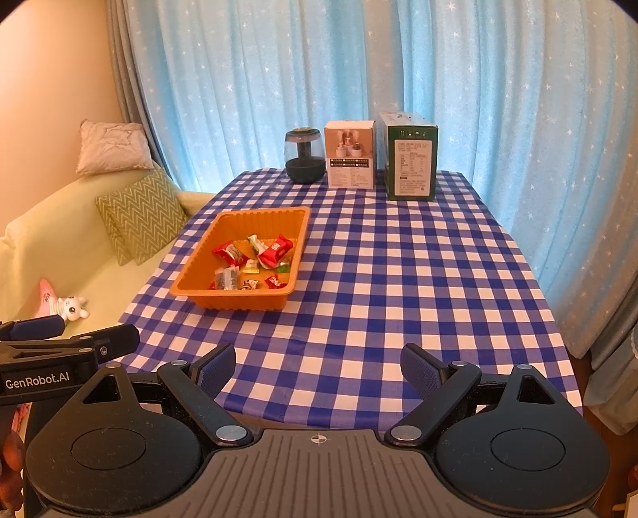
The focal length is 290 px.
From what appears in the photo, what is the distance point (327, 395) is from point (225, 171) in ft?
4.377

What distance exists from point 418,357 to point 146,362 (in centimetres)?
45.8

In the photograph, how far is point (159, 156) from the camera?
1.458 m

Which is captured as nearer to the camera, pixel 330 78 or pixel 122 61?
pixel 330 78

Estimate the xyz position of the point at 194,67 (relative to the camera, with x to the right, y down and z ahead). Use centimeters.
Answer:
(-59.0, -99.9, 107.5)

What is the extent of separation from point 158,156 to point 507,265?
174.3 cm

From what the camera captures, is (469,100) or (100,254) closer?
(469,100)

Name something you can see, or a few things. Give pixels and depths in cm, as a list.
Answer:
- dark round jar (303, 155): 87.3 cm
- orange plastic tray (188, 289): 48.9 cm
- green box (410, 157): 67.1 cm
- white box (351, 155): 77.9 cm

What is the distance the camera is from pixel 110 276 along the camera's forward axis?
1185mm

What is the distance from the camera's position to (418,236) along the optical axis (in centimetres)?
61.8

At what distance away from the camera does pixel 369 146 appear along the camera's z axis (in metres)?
0.748

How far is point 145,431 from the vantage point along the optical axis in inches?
2.03

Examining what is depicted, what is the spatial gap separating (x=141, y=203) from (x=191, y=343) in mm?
1122

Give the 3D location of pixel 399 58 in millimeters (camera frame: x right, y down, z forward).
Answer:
(254, -682, 728)

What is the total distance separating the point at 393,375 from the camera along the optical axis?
1.228ft

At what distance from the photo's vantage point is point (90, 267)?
117.2cm

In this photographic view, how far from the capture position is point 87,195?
109.7 centimetres

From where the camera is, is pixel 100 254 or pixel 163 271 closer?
pixel 163 271
